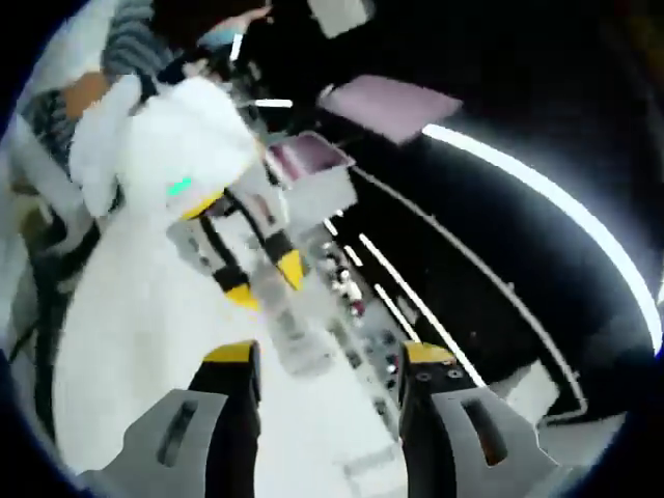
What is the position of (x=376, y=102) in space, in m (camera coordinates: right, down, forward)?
(0.187, -0.591, 0.741)

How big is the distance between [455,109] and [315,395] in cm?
93.3

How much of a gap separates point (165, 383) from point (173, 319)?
2.53 inches

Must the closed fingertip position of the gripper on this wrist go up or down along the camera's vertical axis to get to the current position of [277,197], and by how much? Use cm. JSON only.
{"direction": "up", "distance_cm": 9.1}

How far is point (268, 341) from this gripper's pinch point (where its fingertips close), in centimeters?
25.0

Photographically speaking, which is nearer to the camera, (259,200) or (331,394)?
(259,200)

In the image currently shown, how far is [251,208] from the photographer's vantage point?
14.7 centimetres

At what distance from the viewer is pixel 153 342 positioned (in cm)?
11.1

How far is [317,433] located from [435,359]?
325 millimetres

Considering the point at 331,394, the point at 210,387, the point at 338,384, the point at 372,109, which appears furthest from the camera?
the point at 372,109

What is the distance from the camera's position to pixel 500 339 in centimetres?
229.4

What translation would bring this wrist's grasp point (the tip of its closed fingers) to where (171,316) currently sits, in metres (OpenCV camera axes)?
(-0.149, 0.005, 0.021)

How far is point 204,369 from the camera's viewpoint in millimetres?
68

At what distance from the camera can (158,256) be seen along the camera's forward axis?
0.546 ft

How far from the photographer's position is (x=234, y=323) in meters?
0.259

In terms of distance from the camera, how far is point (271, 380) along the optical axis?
25.7 centimetres

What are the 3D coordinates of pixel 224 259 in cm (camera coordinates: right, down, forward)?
(-7.9, 0.9, 15.2)

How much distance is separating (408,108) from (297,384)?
884mm

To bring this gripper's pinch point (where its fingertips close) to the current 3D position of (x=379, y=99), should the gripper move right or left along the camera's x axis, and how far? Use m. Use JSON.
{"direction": "right", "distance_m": 0.192}

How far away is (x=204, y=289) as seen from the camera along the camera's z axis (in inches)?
9.04

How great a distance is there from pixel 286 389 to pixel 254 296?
0.692ft

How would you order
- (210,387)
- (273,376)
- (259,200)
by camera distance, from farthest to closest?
(273,376) → (259,200) → (210,387)

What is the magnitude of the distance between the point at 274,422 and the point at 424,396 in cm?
22.8

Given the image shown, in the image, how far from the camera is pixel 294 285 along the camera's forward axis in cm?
18.6

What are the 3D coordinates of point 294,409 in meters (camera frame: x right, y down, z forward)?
(-0.053, 0.238, 0.258)

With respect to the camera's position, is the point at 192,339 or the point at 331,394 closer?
the point at 192,339
